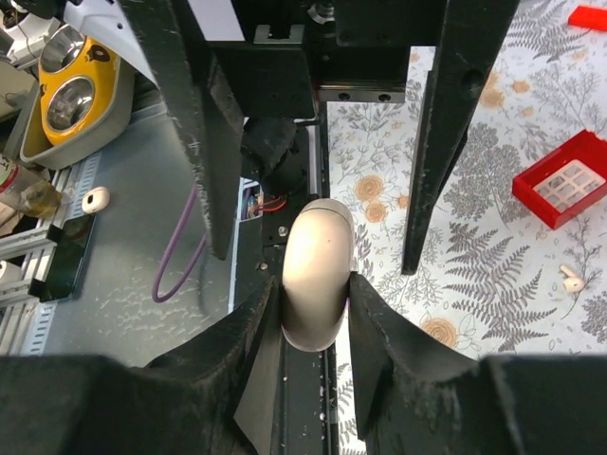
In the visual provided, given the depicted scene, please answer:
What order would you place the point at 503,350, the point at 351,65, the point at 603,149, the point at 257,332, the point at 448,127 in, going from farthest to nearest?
the point at 603,149, the point at 503,350, the point at 351,65, the point at 448,127, the point at 257,332

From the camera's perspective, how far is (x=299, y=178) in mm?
579

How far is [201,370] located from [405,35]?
139 mm

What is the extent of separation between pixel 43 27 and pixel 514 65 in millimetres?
1029

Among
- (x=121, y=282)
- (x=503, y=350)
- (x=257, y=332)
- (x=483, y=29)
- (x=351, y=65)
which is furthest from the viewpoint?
(x=121, y=282)

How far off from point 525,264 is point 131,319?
0.529 meters

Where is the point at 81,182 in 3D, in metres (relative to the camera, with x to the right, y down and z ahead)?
(-0.443, -0.090, 0.828)

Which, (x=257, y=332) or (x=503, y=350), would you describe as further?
(x=503, y=350)

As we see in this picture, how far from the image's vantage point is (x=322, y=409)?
44.1 centimetres

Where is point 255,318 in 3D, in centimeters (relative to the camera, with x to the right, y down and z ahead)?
(-1.2, 2.2, 10.0)

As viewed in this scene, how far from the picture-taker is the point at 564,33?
54.5 cm

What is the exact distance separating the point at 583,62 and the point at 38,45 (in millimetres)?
1133

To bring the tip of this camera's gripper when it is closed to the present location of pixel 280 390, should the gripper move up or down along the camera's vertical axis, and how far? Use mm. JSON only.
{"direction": "down", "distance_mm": 165}

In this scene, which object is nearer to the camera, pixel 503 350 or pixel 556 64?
pixel 503 350

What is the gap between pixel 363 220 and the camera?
0.533 meters

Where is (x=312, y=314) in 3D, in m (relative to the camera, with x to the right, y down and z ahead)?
(0.003, 0.029, 0.135)

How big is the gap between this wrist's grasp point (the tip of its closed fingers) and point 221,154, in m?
0.073

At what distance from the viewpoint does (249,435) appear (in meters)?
0.074

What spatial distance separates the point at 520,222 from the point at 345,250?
1.280ft

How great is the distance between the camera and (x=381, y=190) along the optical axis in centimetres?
54.2

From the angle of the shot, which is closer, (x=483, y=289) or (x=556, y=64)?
(x=483, y=289)

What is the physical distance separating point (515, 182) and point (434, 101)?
354mm

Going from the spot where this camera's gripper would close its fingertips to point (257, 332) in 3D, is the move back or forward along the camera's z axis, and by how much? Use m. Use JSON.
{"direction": "back", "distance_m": 0.056}

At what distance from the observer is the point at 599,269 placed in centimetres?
39.7

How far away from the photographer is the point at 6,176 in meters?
0.738

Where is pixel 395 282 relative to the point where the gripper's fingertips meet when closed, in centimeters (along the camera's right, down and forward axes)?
(10.4, 4.5, 32.7)

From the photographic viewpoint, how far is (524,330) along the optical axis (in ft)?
1.311
